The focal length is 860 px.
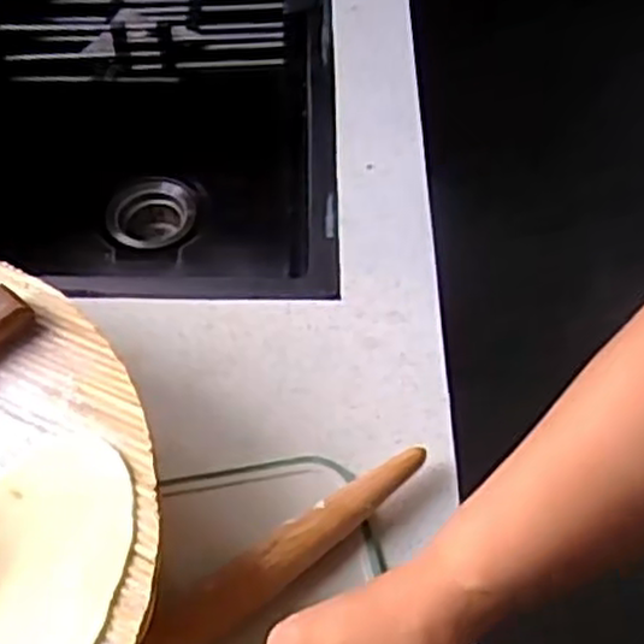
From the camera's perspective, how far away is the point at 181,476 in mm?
600

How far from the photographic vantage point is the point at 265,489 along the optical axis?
1.964 ft

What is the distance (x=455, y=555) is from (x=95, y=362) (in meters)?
0.251

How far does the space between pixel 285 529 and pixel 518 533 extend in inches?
8.10

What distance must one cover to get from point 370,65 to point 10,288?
517 millimetres

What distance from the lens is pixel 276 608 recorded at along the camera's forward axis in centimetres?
53.6

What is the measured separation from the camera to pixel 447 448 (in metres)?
0.638

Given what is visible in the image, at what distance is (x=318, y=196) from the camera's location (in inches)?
32.06

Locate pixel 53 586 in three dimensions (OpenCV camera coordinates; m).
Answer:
(-0.139, 0.138, 0.419)

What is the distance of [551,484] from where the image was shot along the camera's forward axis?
382mm

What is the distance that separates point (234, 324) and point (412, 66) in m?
0.365

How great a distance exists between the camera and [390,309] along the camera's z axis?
72.2 cm

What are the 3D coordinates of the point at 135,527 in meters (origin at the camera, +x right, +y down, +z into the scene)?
(-0.100, 0.111, 0.444)

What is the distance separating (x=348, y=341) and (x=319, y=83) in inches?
13.31

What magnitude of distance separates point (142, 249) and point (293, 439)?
1.773 feet

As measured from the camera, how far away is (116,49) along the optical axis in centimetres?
104.1

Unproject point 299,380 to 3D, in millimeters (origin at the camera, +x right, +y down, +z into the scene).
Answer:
(-20, 48, 678)

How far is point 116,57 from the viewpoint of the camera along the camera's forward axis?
1048mm
